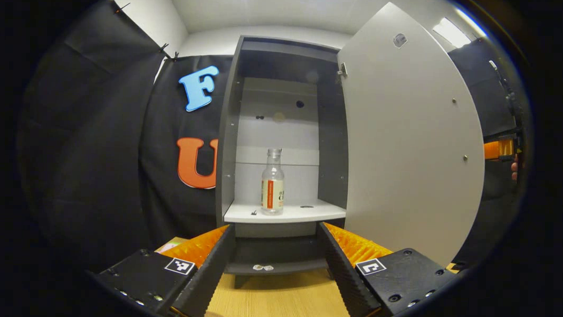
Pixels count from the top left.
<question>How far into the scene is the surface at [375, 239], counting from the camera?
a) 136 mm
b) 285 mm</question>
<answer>b</answer>
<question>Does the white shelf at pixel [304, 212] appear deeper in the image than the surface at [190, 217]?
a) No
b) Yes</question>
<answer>a</answer>
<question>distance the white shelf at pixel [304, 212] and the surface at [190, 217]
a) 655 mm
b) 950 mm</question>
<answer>a</answer>
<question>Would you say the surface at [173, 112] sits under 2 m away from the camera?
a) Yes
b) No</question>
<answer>a</answer>
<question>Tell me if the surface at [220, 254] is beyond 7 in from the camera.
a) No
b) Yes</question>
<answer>a</answer>
